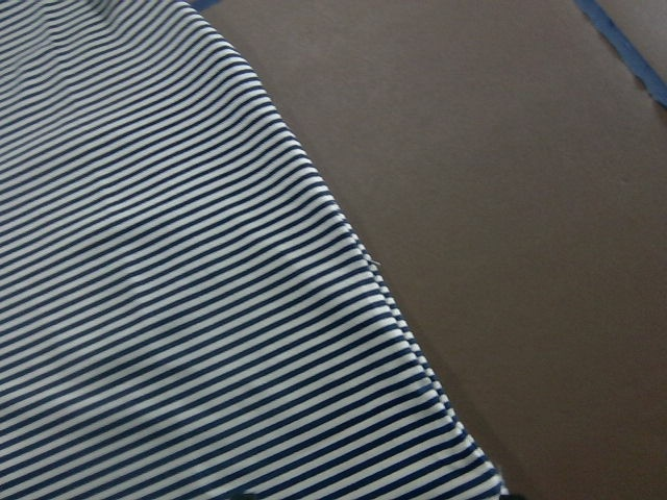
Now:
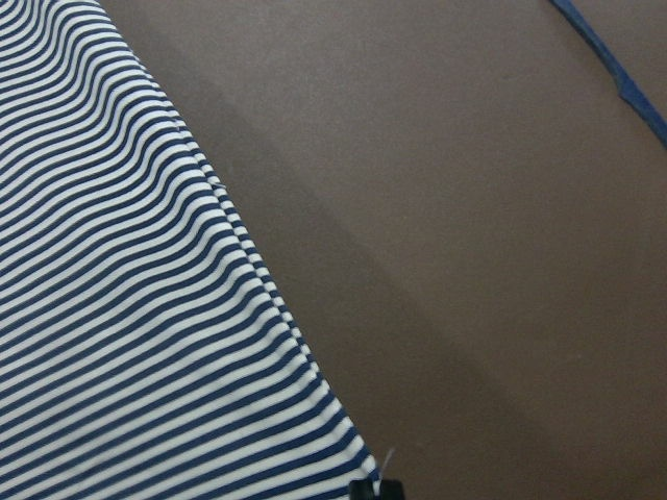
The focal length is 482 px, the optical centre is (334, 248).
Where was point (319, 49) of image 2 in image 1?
[451, 147]
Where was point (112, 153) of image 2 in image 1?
[277, 241]
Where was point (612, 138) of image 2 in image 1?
out of view
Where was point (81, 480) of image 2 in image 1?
out of view
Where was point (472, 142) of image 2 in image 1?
[598, 239]
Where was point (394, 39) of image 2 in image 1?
[521, 139]
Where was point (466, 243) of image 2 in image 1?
[593, 335]
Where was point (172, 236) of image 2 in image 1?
[333, 321]
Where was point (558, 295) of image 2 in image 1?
out of view
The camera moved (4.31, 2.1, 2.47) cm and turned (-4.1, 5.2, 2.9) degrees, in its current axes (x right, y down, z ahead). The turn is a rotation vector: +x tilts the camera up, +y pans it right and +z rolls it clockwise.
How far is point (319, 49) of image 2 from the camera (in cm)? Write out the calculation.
In image 1: (451, 147)
Lens distortion: small
Corrected for the turn = (451, 147) rotated by (4.1, -5.2, -2.9) degrees = (401, 108)
Shift in x = 401 - 319 = 82 px
Pixels from centre = 401 - 334 = 67 px
Depth = (focal length × move right - pixels from centre × move ahead) / shift = (482 × 4.31 - 67 × 2.47) / 82 = (2077.42 - 165.49) / 82 = 1911.93 / 82 = 23.3 cm
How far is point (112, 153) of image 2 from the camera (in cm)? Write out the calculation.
In image 1: (277, 241)
Lens distortion: small
Corrected for the turn = (277, 241) rotated by (4.1, -5.2, -2.9) degrees = (231, 210)
Shift in x = 231 - 112 = 119 px
Pixels from centre = 231 - 334 = -103 px
Depth = (focal length × move right - pixels from centre × move ahead) / shift = (482 × 4.31 - (-103) × 2.47) / 119 = (2077.42 - (-254.41)) / 119 = 2331.83 / 119 = 19.6 cm
